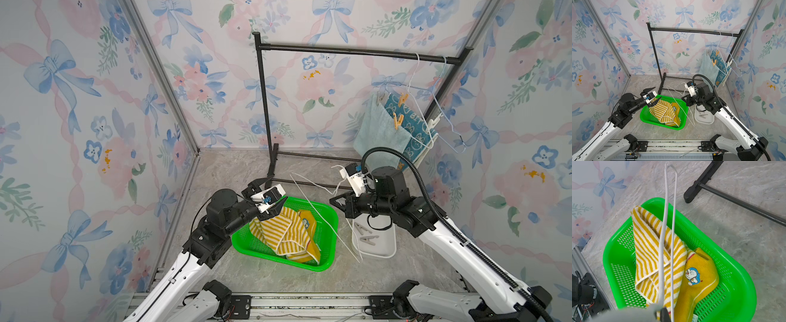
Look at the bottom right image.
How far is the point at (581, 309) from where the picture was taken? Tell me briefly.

Roughly 45.4 cm from the viewpoint.

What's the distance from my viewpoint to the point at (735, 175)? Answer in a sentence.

I'd say 45.1 cm.

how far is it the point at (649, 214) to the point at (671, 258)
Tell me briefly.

approx 12.5 cm

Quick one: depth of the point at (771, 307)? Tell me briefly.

About 30.4 cm.

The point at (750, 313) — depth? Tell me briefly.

About 23.1 cm from the camera.

